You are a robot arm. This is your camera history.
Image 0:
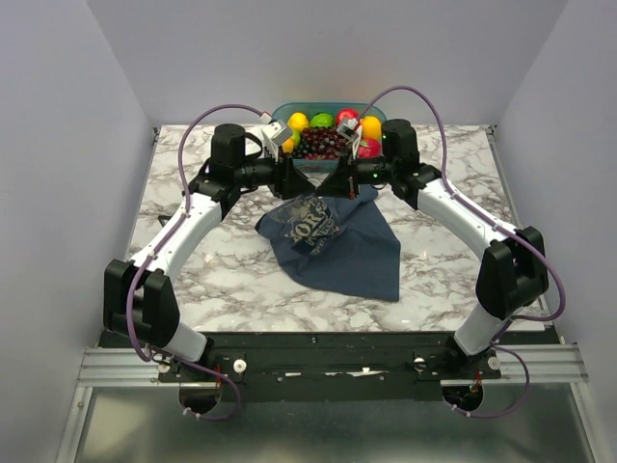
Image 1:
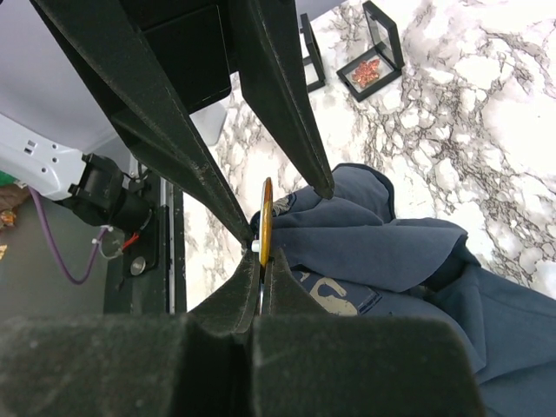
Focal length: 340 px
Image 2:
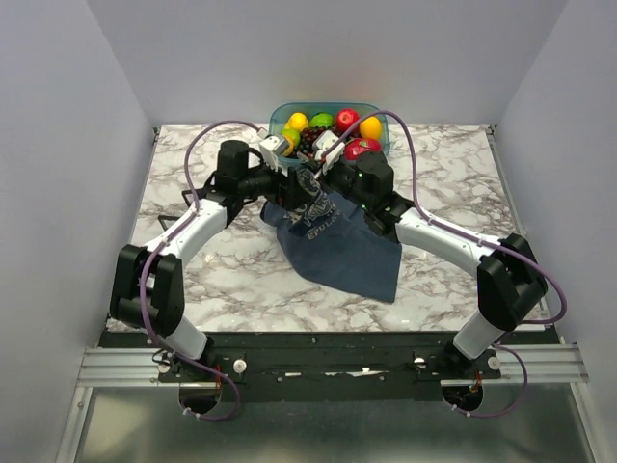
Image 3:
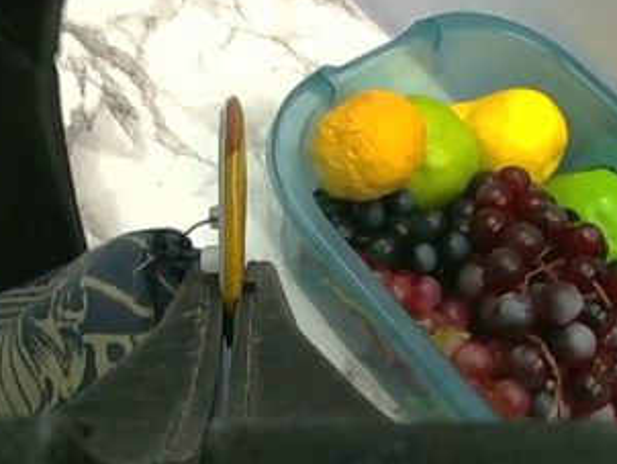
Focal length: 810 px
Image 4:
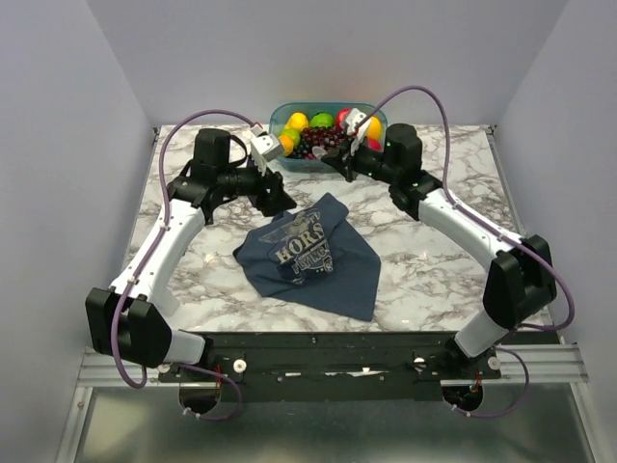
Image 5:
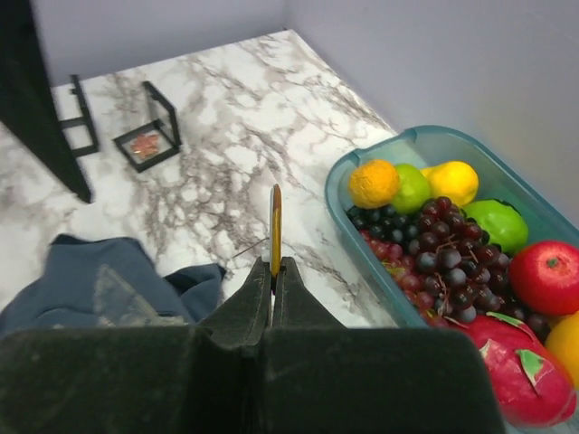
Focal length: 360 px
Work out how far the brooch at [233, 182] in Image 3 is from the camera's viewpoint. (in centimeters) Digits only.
13.0
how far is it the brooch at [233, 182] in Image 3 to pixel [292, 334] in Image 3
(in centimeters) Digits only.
3.3
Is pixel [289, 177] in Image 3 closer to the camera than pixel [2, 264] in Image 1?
yes
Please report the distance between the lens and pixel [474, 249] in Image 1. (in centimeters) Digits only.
33.4
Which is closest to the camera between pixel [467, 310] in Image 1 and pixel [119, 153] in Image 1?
pixel [467, 310] in Image 1
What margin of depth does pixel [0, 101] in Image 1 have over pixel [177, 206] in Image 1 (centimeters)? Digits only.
10.7
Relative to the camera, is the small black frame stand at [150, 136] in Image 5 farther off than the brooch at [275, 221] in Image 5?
yes
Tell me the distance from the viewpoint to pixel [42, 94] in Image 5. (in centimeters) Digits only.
15.6
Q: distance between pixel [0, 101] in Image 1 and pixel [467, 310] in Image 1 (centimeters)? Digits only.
86.4
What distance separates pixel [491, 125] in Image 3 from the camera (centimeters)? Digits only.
49.2
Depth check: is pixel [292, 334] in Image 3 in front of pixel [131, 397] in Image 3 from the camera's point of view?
no
